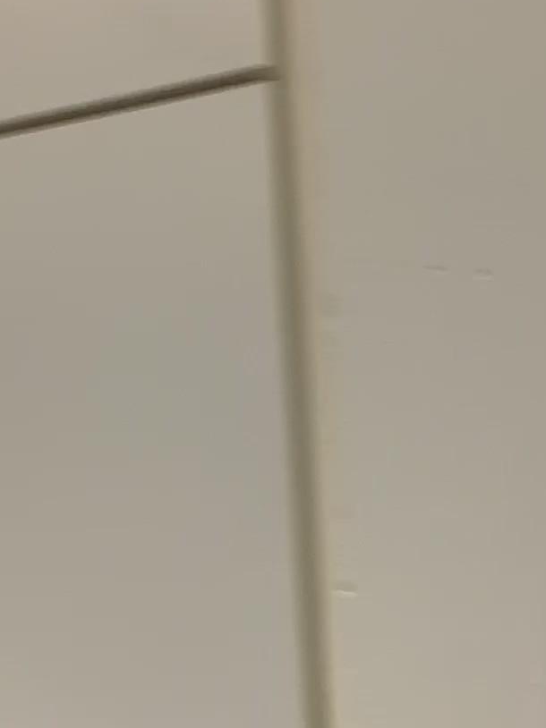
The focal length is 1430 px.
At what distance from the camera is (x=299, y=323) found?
87 centimetres

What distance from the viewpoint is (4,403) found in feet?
3.05

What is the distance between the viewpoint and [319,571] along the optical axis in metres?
0.83

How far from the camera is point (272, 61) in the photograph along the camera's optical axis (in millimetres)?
928

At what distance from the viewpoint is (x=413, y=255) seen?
2.72ft

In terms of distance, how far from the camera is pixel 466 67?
2.78ft

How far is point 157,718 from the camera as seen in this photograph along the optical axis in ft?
2.81

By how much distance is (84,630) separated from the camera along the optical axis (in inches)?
34.7

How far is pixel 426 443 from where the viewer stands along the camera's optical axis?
0.80 meters

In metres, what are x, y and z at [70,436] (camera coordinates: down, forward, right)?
(0.05, 0.91, -0.13)
